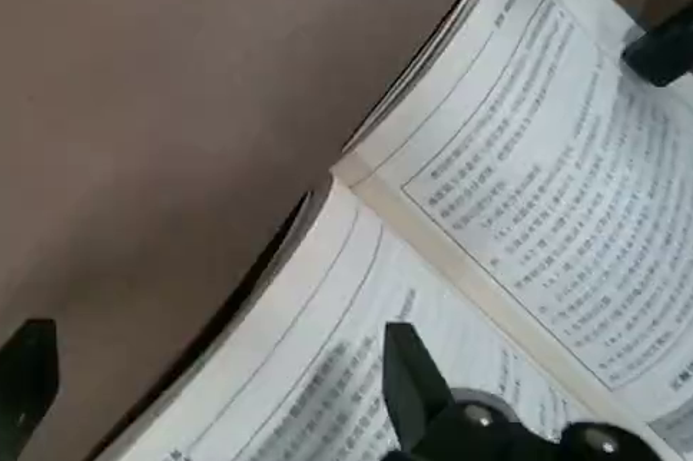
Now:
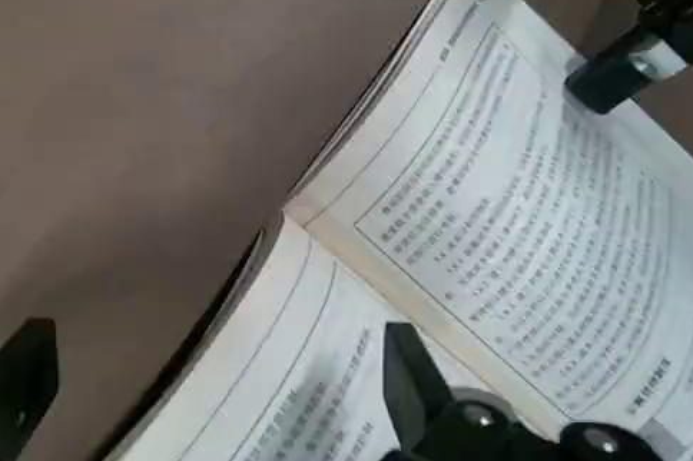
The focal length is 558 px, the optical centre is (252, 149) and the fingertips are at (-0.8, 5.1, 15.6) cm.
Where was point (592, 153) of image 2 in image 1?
[647, 126]
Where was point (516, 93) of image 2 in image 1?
[571, 62]
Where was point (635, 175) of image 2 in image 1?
[691, 150]
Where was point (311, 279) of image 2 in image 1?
[359, 240]
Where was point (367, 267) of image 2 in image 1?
[413, 230]
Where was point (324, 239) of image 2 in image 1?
[371, 202]
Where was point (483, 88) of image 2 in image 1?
[538, 55]
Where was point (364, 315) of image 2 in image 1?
[409, 279]
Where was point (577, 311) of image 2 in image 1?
[625, 283]
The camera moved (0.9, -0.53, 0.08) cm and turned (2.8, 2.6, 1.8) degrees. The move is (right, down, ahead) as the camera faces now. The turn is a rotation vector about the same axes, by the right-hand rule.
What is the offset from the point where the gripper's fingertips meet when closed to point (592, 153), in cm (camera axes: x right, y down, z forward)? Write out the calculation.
In image 1: (647, 126)
Lens distortion: small, but the shift is too small to rely on once the turn is undone
Depth by eye ≈ 24.7 cm
Right of the camera ≈ 15.2 cm
Down from the camera ≈ 0.2 cm
Offset = (right, down, depth) - fingertips = (15.2, 0.2, 24.7) - (-0.8, 5.1, 15.6) = (16.0, -4.9, 9.1) cm
Between the fingers? no
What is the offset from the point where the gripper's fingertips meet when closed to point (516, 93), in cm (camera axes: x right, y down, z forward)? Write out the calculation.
In image 1: (571, 62)
Lens distortion: small, but the shift is too small to rely on once the turn is undone
Depth by eye ≈ 24.3 cm
Right of the camera = (x - centre x) * depth / focal length = (516 - 252) * 24.3 / 558 = 11.5 cm
Down from the camera = (y - centre y) * depth / focal length = (93 - 149) * 24.3 / 558 = -2.4 cm
Offset = (right, down, depth) - fingertips = (11.5, -2.4, 24.3) - (-0.8, 5.1, 15.6) = (12.3, -7.5, 8.7) cm
Between the fingers? no
